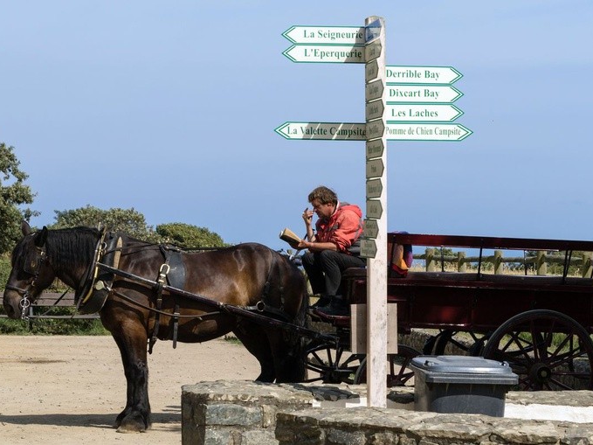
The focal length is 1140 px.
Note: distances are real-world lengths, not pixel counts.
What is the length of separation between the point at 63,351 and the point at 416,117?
1466 centimetres

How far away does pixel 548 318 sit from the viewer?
10.3m

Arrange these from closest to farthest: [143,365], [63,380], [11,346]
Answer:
[143,365]
[63,380]
[11,346]

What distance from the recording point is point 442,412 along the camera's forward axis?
7445mm

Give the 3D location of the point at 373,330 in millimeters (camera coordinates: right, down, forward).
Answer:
(519, 725, 7675)

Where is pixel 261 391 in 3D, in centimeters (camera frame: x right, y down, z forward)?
(-24, 117, 787)

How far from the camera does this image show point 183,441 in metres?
8.38

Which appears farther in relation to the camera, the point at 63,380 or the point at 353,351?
the point at 63,380

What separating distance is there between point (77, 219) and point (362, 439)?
160ft

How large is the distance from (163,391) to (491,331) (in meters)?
5.45

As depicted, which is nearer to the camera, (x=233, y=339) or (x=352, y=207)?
(x=352, y=207)

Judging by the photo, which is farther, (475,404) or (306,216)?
(306,216)

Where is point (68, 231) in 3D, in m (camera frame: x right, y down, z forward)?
(-2.33, 0.09, 11.65)

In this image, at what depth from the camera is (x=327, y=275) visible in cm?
1126

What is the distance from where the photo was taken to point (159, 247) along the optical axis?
38.6ft

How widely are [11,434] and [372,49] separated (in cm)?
542

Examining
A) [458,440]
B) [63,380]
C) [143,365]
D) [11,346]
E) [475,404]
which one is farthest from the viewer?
[11,346]

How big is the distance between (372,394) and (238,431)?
0.96 m

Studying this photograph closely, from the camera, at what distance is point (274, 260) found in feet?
38.8

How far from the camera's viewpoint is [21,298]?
1161 cm

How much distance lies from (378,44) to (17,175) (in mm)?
39076

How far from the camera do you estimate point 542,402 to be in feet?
26.3

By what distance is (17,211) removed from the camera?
44.8m
